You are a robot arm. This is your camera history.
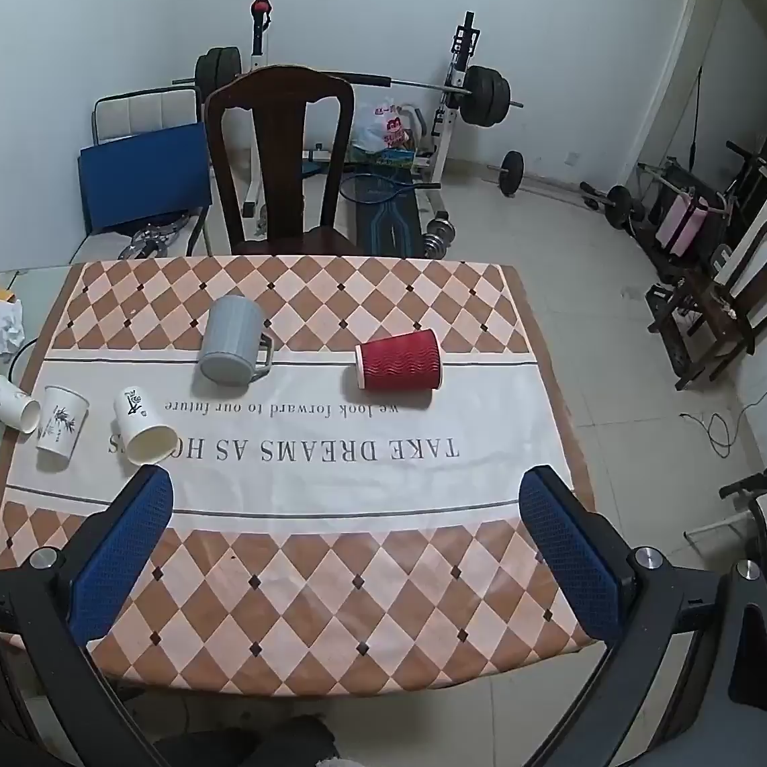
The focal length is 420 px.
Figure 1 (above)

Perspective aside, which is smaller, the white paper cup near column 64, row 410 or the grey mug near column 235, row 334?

the white paper cup

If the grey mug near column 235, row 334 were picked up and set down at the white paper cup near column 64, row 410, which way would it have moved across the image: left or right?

left

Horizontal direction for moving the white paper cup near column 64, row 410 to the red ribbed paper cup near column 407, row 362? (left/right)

right

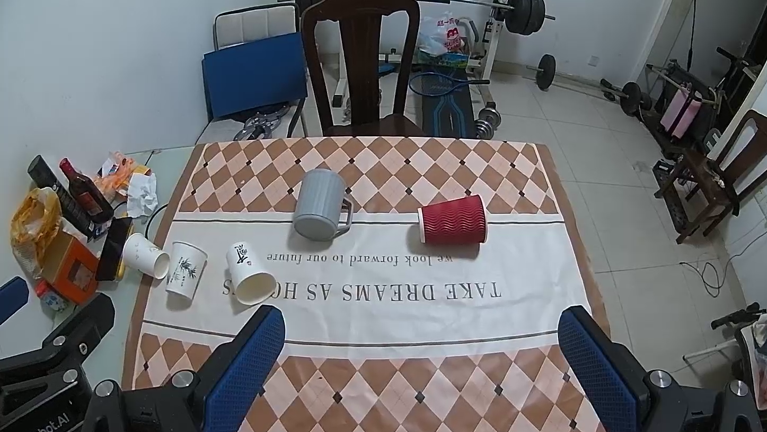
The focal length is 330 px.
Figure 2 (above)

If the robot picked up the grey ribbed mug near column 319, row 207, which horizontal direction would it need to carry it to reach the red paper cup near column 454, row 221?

right

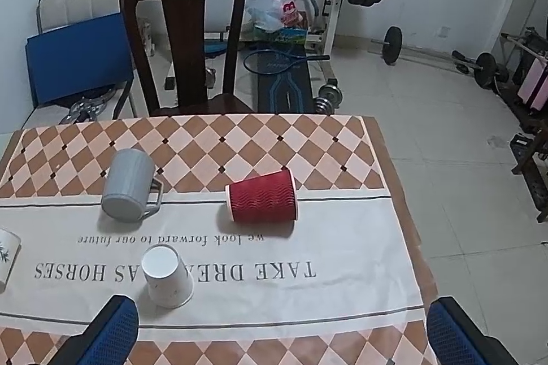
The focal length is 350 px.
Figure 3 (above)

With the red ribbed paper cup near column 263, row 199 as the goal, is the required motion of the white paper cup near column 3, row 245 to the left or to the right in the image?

right

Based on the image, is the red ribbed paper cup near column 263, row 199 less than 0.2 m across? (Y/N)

Y

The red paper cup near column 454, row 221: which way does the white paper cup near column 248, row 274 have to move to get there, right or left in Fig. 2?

right

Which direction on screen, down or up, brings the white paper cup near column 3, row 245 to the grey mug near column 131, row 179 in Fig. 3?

up

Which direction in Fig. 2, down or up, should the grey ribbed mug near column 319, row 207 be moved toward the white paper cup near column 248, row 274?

down

